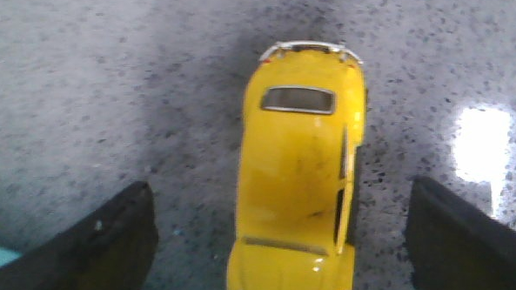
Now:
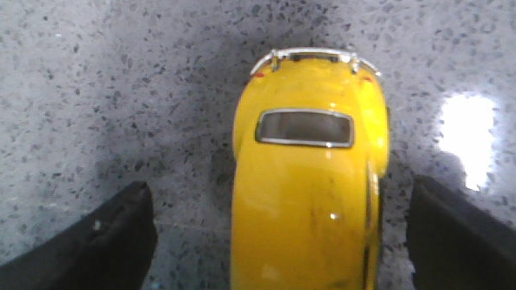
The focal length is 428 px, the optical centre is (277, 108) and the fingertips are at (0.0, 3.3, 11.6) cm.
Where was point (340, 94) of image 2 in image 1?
[328, 76]
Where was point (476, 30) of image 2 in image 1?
[442, 30]
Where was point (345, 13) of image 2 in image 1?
[338, 15]
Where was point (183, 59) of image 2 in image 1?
[207, 49]
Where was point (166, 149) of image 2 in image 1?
[191, 121]
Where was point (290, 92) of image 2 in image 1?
[289, 74]
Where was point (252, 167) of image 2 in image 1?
[256, 128]
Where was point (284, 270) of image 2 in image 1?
[276, 206]
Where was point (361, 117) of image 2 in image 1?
[343, 94]
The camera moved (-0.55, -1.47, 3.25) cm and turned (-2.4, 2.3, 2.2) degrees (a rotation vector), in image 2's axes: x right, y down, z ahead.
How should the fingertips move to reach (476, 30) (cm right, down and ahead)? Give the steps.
Match in image 1: (442, 30)
Lens distortion: small
Without the rotation = (442, 30) rotated by (2.4, -2.3, -2.2) degrees = (420, 7)
Shift in x = 420 - 476 = -56 px
Pixels from centre = 420 - 277 = 143 px
Depth = (focal length × move right - pixels from centre × move ahead) / shift = (428 × (-0.55) - 143 × 3.25) / (-56) = (-235.4 - 464.75) / (-56) = -700.15 / (-56) = 12.5 cm
Right of the camera = (x - centre x) × depth / focal length = (476 - 277) × 12.5 / 428 = 5.8 cm
Down from the camera = (y - centre y) × depth / focal length = (30 - 108) × 12.5 / 428 = -2.3 cm
From the fingertips = (right, down, depth) - fingertips = (5.8, -2.3, 12.5) - (0.0, 3.3, 11.6) = (5.8, -5.6, 0.9) cm
Is that point where the fingertips would close? no
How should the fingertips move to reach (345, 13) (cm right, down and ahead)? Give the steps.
Match in image 1: (338, 15)
Lens distortion: small
Without the rotation = (338, 15) rotated by (2.4, -2.3, -2.2) degrees = (317, -5)
Shift in x = 317 - 345 = -28 px
Pixels from centre = 317 - 277 = 40 px
Depth = (focal length × move right - pixels from centre × move ahead) / shift = (428 × (-0.55) - 40 × 3.25) / (-28) = (-235.4 - 130) / (-28) = -365.4 / (-28) = 13.0 cm
Right of the camera = (x - centre x) × depth / focal length = (345 - 277) × 13.0 / 428 = 2.1 cm
Down from the camera = (y - centre y) × depth / focal length = (13 - 108) × 13.0 / 428 = -2.9 cm
From the fingertips = (right, down, depth) - fingertips = (2.1, -2.9, 13.0) - (0.0, 3.3, 11.6) = (2.1, -6.2, 1.4) cm
Is that point where the fingertips would close? no
